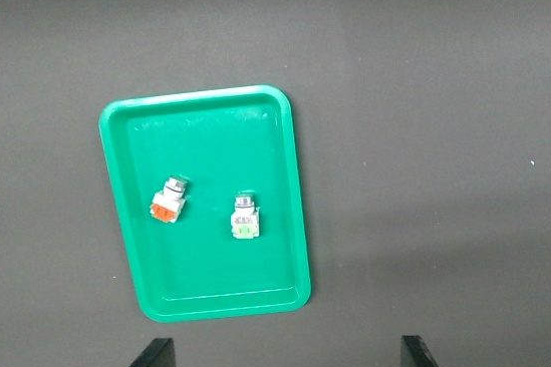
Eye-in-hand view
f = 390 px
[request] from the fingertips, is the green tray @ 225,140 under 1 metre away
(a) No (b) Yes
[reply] (b)
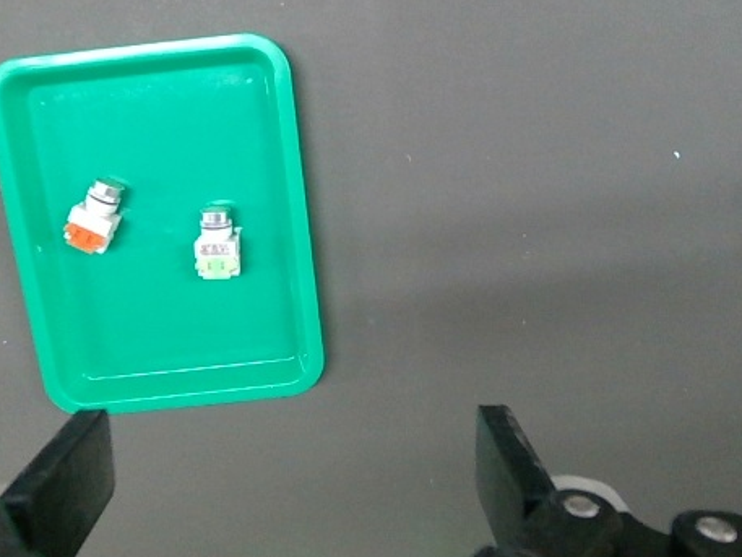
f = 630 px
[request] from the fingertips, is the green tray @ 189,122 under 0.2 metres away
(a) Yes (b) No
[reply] (b)
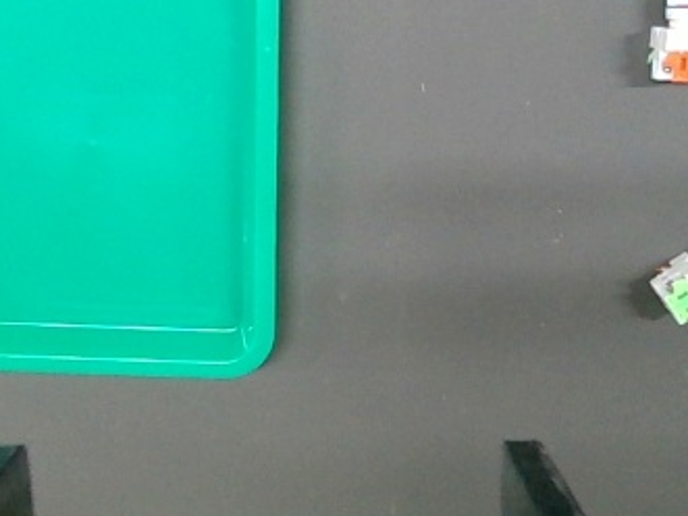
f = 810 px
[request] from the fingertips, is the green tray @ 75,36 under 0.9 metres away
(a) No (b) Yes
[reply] (b)
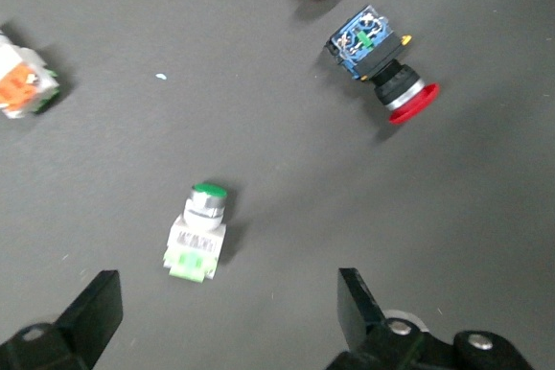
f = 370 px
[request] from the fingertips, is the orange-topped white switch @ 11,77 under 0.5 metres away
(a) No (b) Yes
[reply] (b)
